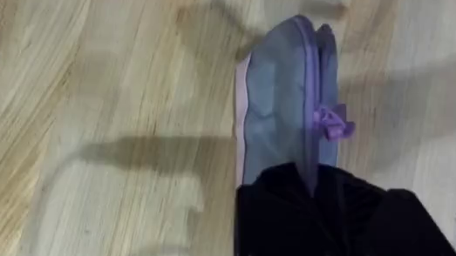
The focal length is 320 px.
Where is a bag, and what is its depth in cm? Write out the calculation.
Pixel: (289, 111)
Endpoints: (295, 16), (295, 163)
Span in the image = 163 - 16 = 147 px
Physical span: about 8.8 cm
Depth = focal length * physical span / span in the image = 320 * 8.8 / 147 = 19.2 cm
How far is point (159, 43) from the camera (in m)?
0.282
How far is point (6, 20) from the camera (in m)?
0.273
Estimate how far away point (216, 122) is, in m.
0.280
